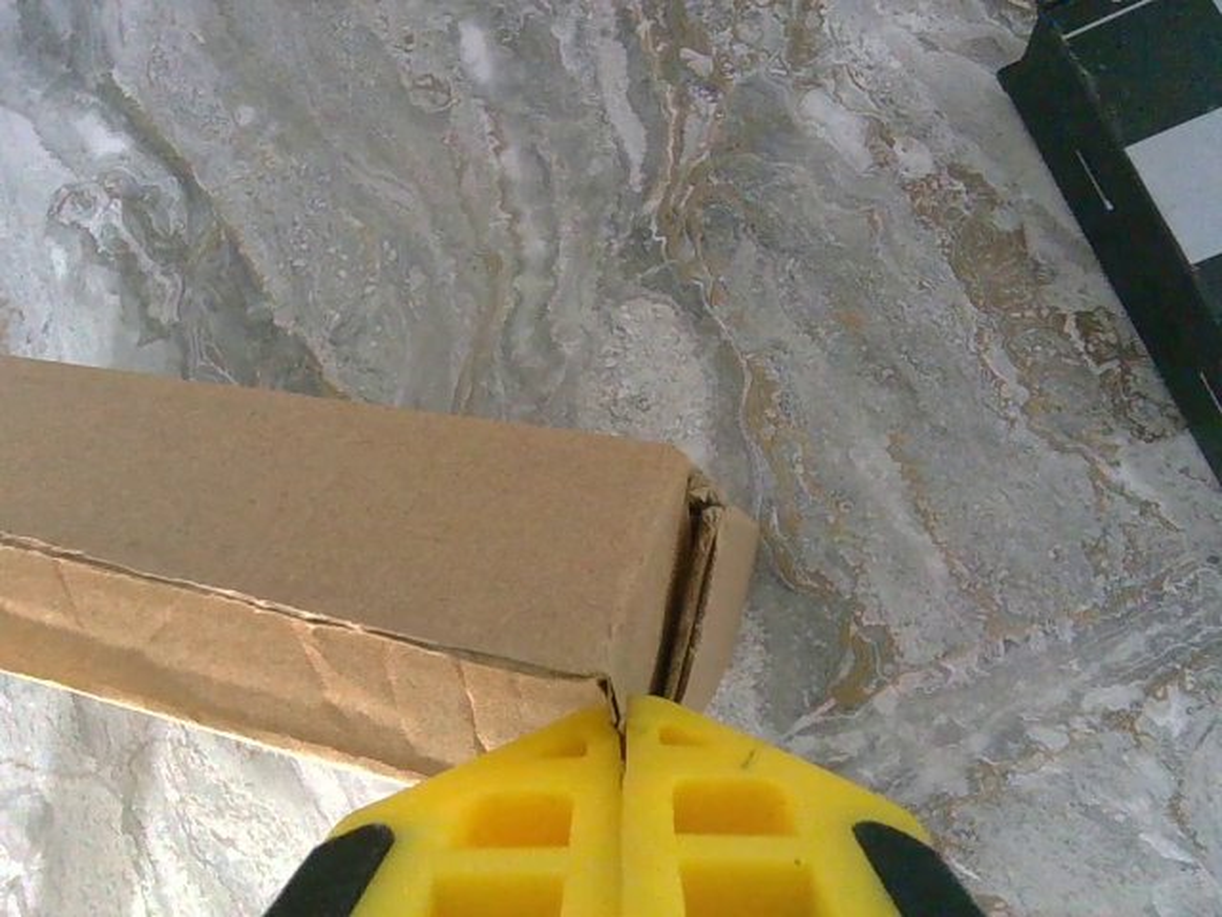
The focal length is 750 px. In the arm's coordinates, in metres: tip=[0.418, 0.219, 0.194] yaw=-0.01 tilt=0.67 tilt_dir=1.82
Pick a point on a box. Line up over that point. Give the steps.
Box: at (384, 591)
Going straight down, the gripper lands at: (718, 656)
Gap right in the picture ~ -0.027 m
Gap up in the picture ~ 0.019 m
Picture right, in the arm's axes = (cos(yaw), sin(yaw)) = (cos(-0.01), sin(-0.01)) = (1.000, -0.010)
Picture up, in the arm's axes = (-sin(yaw), cos(yaw)) = (0.010, 1.000)
Move = gap right * picture right + gap up * picture up = -0.027 * (1.000, -0.010) + 0.019 * (0.010, 1.000) = (-0.027, 0.019) m
Goal = tip + move = (0.418, 0.219) + (-0.027, 0.019) = (0.391, 0.238) m
Distance to move = sqrt((-0.027)**2 + 0.019**2) = 0.033 m
Lined up before moving (within 0.02 m)? 0.033 >= 0.02, so no
